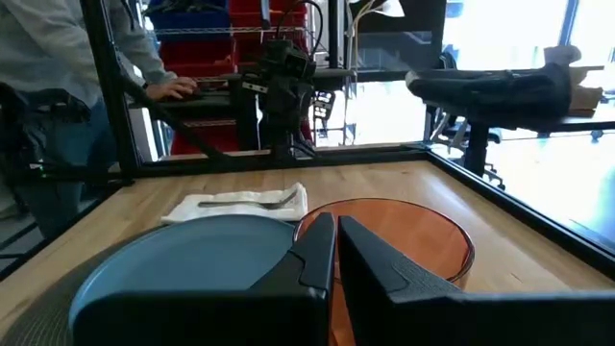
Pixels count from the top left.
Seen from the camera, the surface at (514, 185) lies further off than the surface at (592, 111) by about 134 cm.
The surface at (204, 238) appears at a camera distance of 46 cm.
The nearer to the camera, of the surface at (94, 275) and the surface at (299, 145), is the surface at (94, 275).
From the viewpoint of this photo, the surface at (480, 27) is 307 cm away.
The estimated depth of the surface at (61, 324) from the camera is 32 cm.
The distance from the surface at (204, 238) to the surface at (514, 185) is 264 cm.
